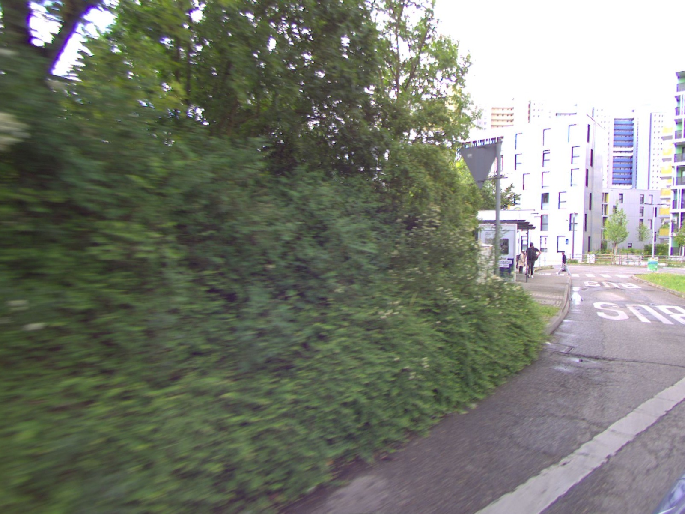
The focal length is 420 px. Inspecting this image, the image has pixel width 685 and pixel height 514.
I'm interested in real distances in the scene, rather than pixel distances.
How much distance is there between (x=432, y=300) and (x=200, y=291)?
97.9 inches

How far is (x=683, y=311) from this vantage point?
1048cm

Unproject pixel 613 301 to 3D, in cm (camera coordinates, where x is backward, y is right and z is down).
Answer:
(-1240, 816, 130)

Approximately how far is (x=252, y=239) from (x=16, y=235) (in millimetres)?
1532

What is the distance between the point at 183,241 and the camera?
406cm

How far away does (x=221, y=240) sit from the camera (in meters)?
3.82

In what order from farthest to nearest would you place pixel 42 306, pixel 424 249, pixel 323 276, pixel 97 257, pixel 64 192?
pixel 424 249 → pixel 323 276 → pixel 64 192 → pixel 97 257 → pixel 42 306

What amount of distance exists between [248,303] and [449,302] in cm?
212

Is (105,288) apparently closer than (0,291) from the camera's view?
No

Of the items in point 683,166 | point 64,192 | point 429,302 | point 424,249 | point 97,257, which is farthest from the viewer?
point 683,166

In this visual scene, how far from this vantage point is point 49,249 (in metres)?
2.50

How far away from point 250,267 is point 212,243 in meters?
0.39

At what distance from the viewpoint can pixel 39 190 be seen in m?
2.43

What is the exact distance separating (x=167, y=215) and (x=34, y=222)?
1067 mm

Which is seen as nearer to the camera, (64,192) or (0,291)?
(0,291)

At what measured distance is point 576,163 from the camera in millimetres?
53244

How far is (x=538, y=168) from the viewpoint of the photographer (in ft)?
186

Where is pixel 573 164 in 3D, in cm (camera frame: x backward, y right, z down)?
(-5352, 2992, -1156)

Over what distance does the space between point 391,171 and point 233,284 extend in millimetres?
4128

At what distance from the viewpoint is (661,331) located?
779 centimetres

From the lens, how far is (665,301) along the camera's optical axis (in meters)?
12.6

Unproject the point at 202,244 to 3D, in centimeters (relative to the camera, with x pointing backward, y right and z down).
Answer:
(-373, -120, -11)

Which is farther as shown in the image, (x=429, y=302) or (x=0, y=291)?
(x=429, y=302)
